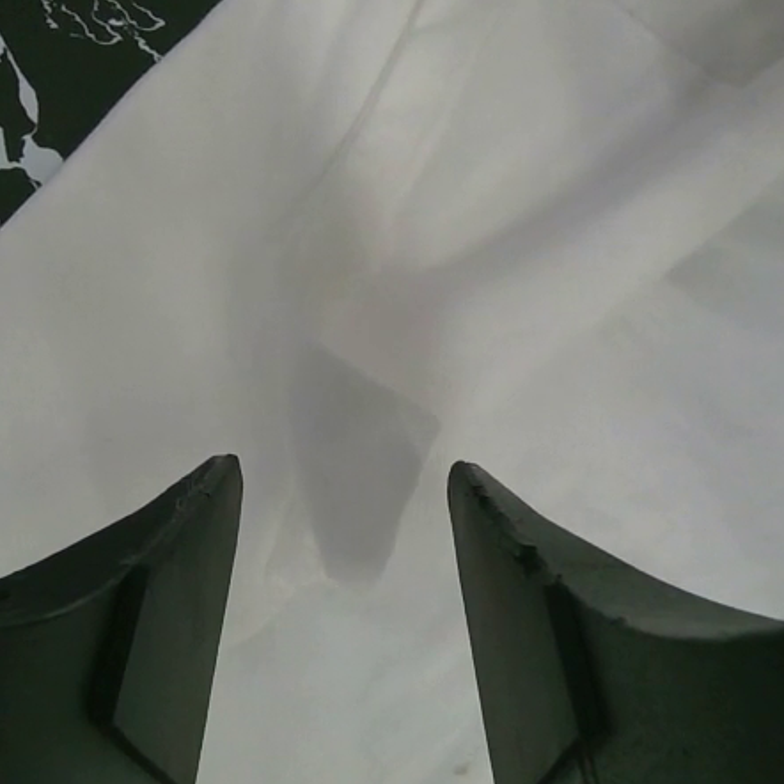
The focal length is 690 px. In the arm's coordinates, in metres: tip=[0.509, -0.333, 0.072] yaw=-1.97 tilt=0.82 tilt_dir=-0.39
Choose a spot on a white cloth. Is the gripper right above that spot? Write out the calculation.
White cloth: at (561, 226)
Spot straight below the gripper: (347, 455)
Gap right in the image ≈ 0.058 m
Gap up in the image ≈ 0.063 m
Image right, in the arm's axes = (cos(yaw), sin(yaw)) = (cos(-1.97), sin(-1.97)) = (-0.389, -0.921)
Image up, in the arm's axes = (-sin(yaw), cos(yaw)) = (0.921, -0.389)
Move = gap right × image right + gap up × image up = 0.058 × (-0.389, -0.921) + 0.063 × (0.921, -0.389) = (0.035, -0.078) m
Goal = tip + move = (0.509, -0.333) + (0.035, -0.078) = (0.544, -0.411) m
Distance to move = √(0.035² + (-0.078)²) = 0.085 m
Lined up (within 0.02 m)? 0.085 ≥ 0.02, so no
